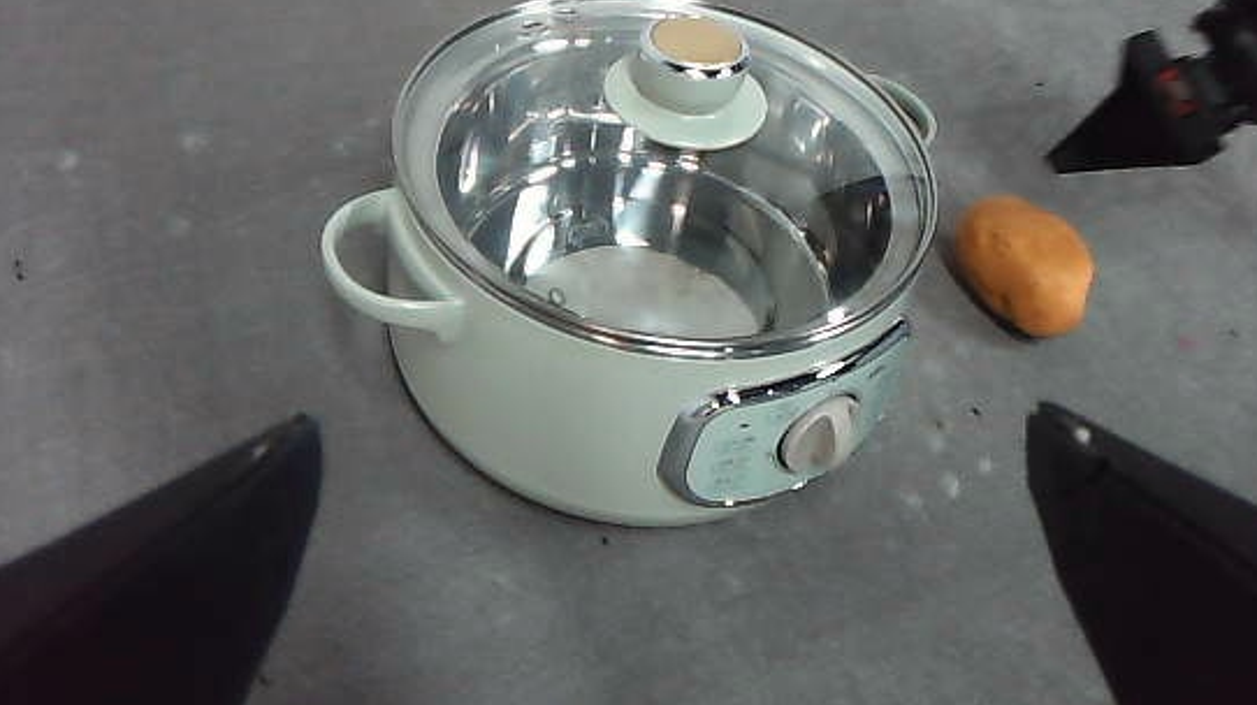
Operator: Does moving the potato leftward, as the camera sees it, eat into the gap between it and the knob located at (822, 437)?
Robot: Yes.
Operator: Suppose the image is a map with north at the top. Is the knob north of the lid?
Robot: No.
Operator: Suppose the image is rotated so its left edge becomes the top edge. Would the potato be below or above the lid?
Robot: Below.
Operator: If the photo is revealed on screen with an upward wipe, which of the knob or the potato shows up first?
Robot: The knob.
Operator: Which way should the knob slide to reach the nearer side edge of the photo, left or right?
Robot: Right.
